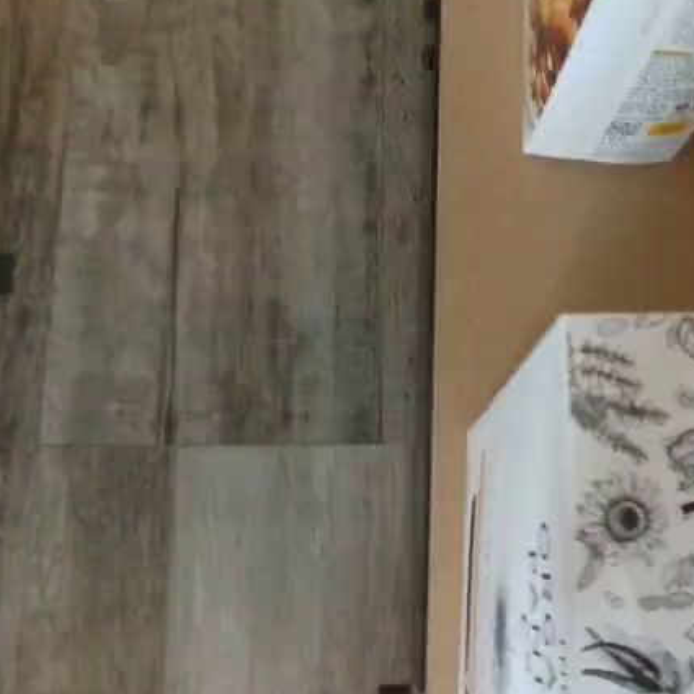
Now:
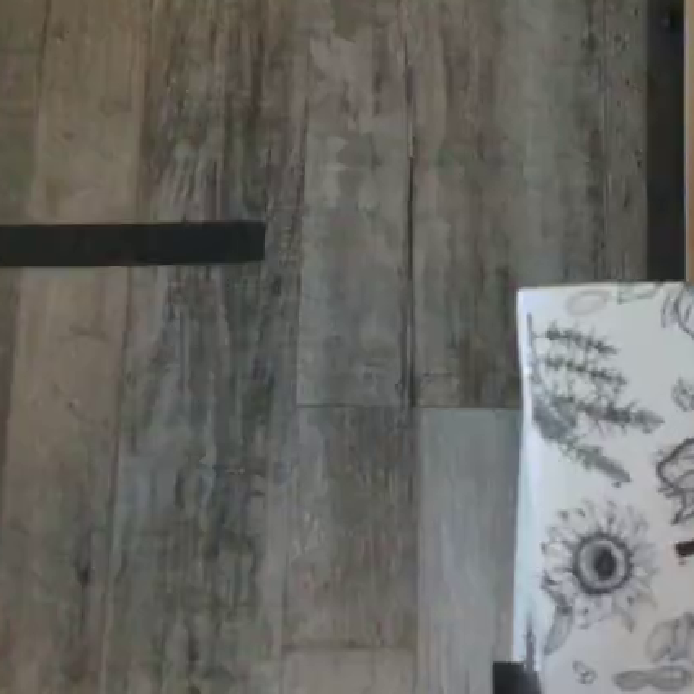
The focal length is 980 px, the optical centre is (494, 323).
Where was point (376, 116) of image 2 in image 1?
[141, 146]
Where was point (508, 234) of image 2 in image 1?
[279, 267]
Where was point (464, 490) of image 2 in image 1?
[221, 532]
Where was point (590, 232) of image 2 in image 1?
[363, 267]
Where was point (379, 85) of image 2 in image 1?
[146, 114]
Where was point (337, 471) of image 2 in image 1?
[82, 514]
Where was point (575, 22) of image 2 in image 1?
[353, 58]
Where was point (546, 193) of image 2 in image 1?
[319, 227]
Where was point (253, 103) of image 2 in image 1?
[10, 129]
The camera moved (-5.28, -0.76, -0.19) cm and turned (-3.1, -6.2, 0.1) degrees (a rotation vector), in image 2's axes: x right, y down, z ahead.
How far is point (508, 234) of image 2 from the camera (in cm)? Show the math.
In image 1: (279, 267)
Lens distortion: small
With the camera's turn undone = (279, 267) rotated by (3.1, 6.2, -0.1) degrees = (387, 215)
Disparity in x = 387 - 508 = -121 px
Pixels from centre = 387 - 494 = -107 px
Depth = (focal length * move right - pixels from centre * move ahead) / disparity = (980 * (-5.28) - (-107) * (-0.19)) / (-121) = (-5174.4 - 20.33) / (-121) = -5194.73 / (-121) = 42.9 cm
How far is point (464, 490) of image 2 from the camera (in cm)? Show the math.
In image 1: (221, 532)
Lens distortion: small
With the camera's turn undone = (221, 532) rotated by (3.1, 6.2, -0.1) degrees = (335, 473)
Disparity in x = 335 - 464 = -129 px
Pixels from centre = 335 - 494 = -159 px
Depth = (focal length * move right - pixels from centre * move ahead) / disparity = (980 * (-5.28) - (-159) * (-0.19)) / (-129) = (-5174.4 - 30.21) / (-129) = -5204.61 / (-129) = 40.3 cm
